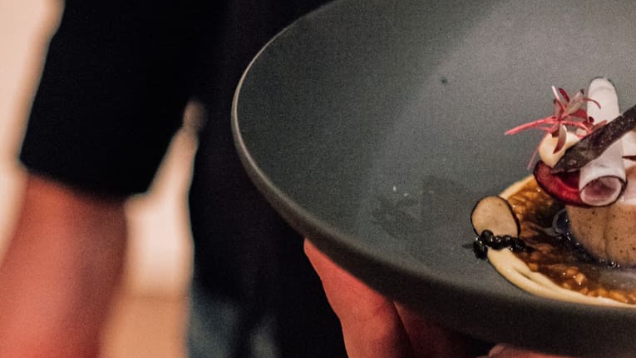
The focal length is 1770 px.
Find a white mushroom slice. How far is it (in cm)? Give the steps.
Location: (609, 161)
Endpoints: (602, 204), (603, 78)
Apparent size = √((603 − 602)² + (204 − 78)²) = 126 px
Real size ≈ 3.7 cm
Distance from the camera = focal length × real size / apparent size = 1770 × 3.7 / 126 = 52.0 cm
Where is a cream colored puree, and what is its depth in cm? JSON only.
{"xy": [634, 283], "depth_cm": 50.4}
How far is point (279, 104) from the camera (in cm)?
48.3
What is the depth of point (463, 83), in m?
0.538
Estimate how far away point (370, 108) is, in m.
0.514
